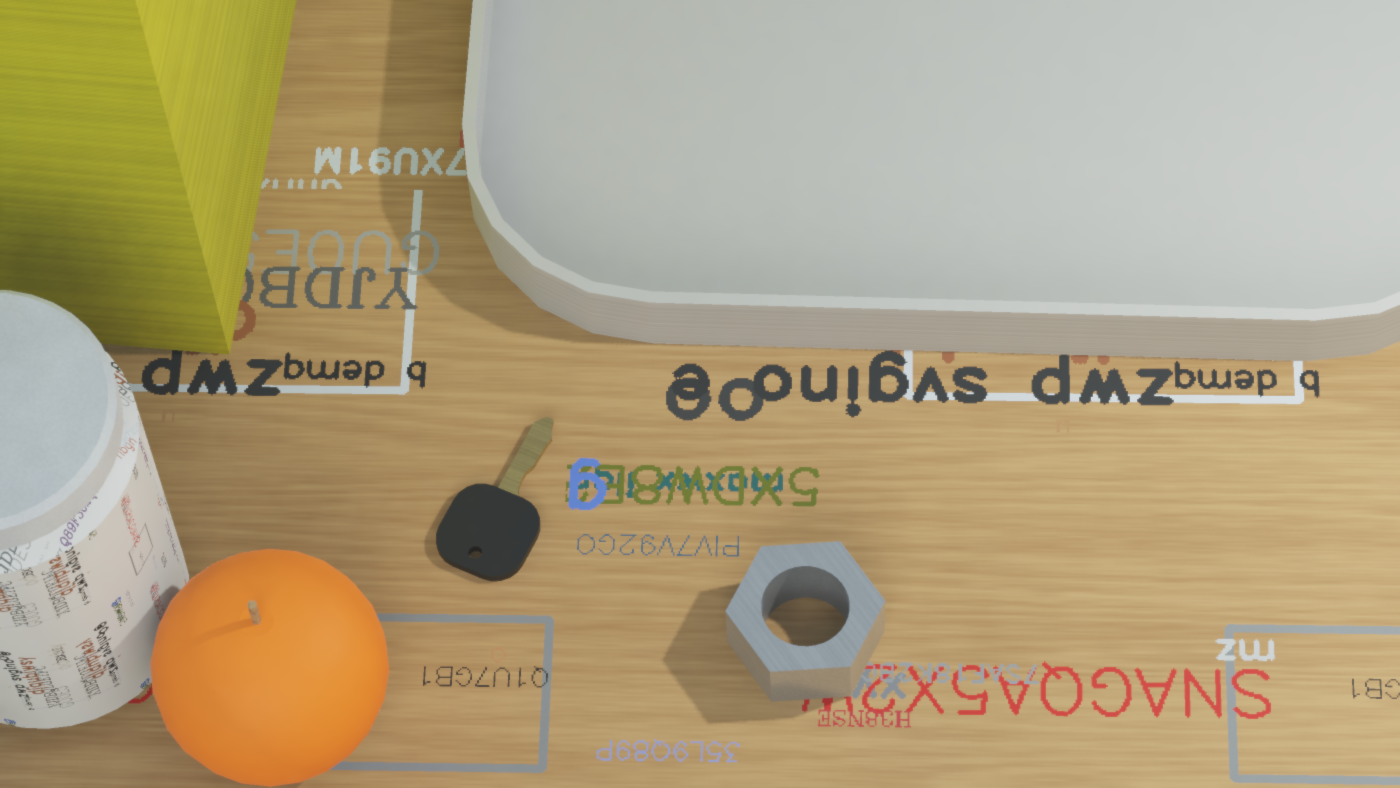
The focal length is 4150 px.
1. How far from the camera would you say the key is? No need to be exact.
118 centimetres or so.
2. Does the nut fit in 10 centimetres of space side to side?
Yes
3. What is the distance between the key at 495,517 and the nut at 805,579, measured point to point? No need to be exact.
Just about 9 centimetres.
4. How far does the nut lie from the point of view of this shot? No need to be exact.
It's about 116 centimetres away.
